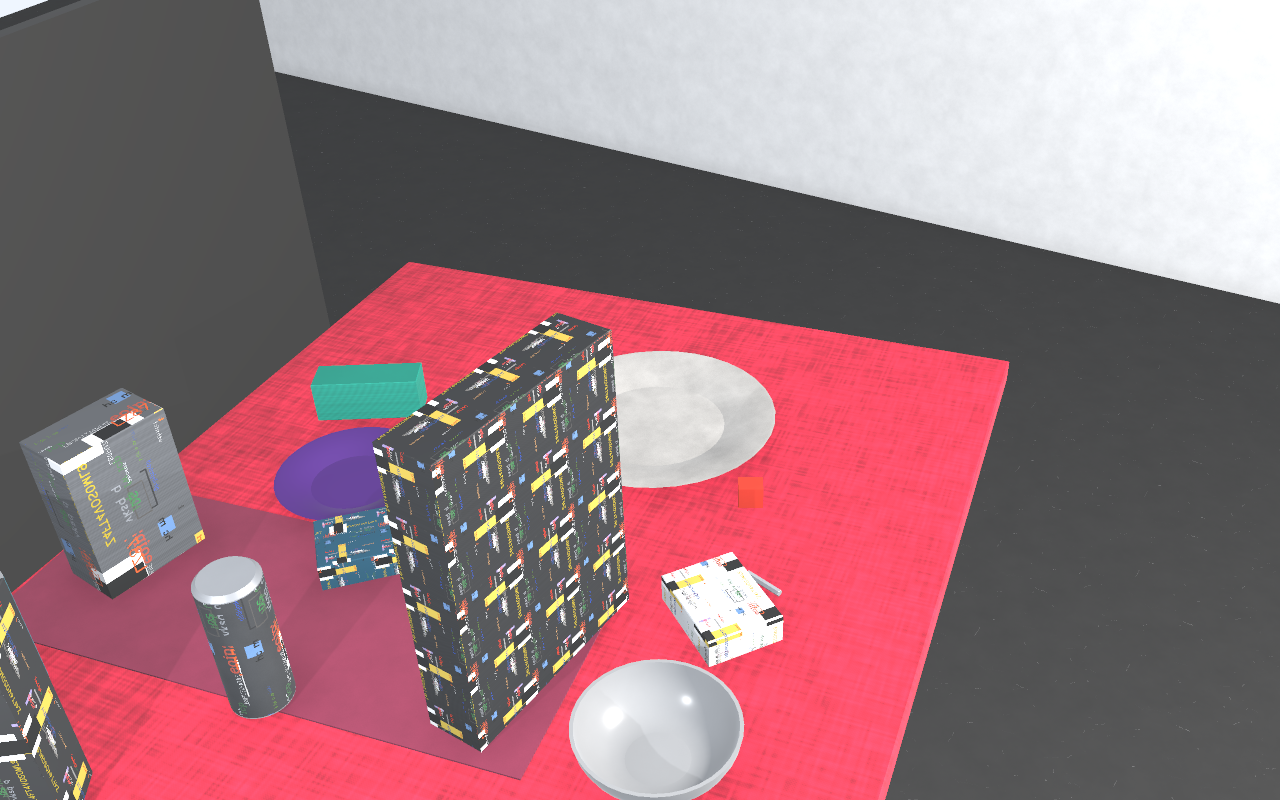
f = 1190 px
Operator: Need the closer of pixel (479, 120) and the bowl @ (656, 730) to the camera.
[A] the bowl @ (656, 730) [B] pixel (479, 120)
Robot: A
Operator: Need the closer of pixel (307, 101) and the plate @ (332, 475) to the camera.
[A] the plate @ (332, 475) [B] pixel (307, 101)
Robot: A
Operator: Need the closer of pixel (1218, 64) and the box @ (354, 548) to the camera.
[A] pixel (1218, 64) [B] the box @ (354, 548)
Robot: B
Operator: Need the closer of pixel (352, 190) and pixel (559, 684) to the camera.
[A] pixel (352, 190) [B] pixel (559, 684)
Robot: B
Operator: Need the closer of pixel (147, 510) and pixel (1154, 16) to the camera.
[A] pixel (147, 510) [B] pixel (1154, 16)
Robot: A
